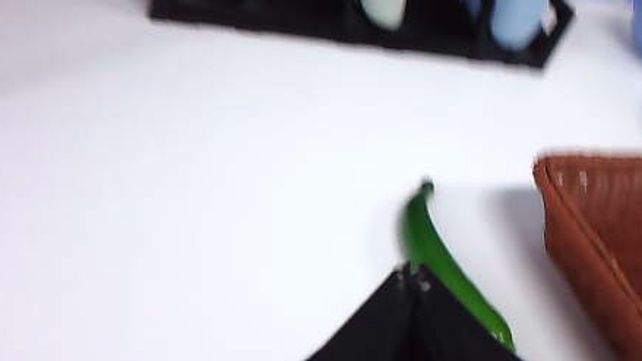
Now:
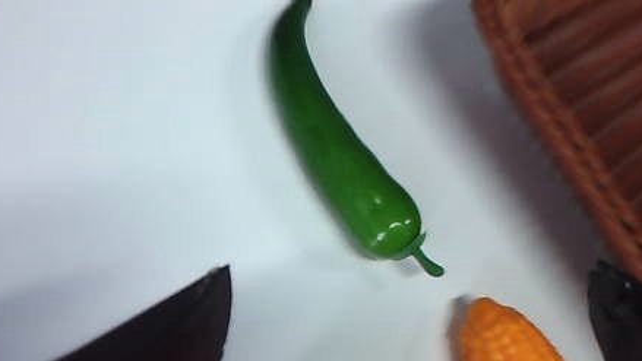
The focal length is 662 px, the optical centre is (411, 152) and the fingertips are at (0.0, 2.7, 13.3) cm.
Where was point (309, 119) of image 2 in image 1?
[429, 258]
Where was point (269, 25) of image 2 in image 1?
[404, 202]
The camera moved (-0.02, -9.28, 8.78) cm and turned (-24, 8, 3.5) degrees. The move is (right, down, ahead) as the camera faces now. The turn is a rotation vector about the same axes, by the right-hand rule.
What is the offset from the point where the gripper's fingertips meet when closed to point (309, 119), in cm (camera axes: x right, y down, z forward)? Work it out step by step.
Match in image 1: (429, 258)
Lens distortion: small
Without the rotation = (429, 258) rotated by (24, -8, -3.5) degrees = (332, -23)
Disparity in y = -23 - 119 = -142 px
Pixels from centre = -23 - 152 = -175 px
Depth = (focal length * move down - pixels from centre * move ahead) / disparity = (662 * (-9.28) - (-175) * 8.78) / (-142) = (-6143.36 - (-1536.5)) / (-142) = -4606.86 / (-142) = 32.4 cm
Right of the camera = (x - centre x) * depth / focal length = (309 - 411) * 32.4 / 662 = -5.0 cm
Down from the camera = (y - centre y) * depth / focal length = (119 - 152) * 32.4 / 662 = -1.6 cm
Offset = (right, down, depth) - fingertips = (-5.0, -1.6, 32.4) - (0.0, 2.7, 13.3) = (-5.0, -4.3, 19.1) cm
Would closing now pinch that exact spot? no
